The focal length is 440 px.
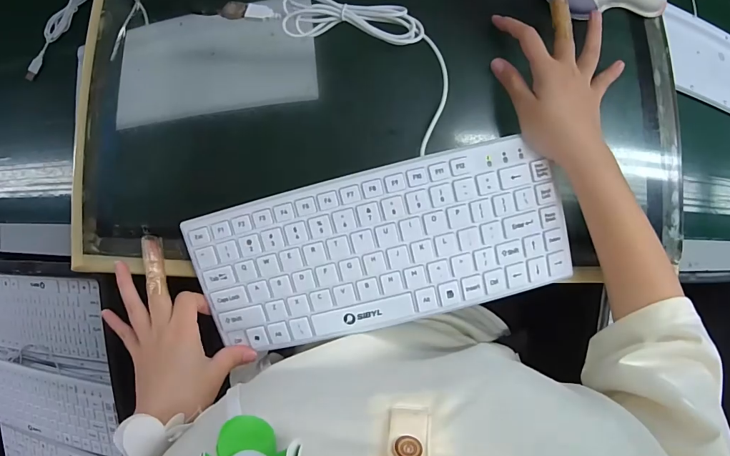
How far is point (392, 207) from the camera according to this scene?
33.3cm

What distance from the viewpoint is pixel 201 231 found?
0.332 meters

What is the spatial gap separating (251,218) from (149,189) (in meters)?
0.113

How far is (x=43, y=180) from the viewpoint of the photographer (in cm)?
45.5

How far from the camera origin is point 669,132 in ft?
1.175

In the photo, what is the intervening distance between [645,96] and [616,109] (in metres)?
0.045

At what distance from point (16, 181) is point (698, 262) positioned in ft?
2.977

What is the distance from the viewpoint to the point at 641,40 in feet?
1.189

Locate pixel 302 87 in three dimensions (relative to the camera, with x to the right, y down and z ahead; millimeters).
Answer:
(-64, -146, 440)

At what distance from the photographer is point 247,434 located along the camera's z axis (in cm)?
21.2

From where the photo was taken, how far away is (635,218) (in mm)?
298

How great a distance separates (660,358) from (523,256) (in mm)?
139

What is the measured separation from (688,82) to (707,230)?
194 mm

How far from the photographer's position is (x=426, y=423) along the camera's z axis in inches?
8.47

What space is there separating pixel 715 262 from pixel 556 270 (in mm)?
333

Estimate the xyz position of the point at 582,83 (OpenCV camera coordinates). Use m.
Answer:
(0.179, -0.118, 0.316)

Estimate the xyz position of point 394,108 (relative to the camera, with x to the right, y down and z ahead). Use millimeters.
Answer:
(29, -111, 403)

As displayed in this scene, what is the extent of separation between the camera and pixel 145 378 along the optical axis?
0.290 metres
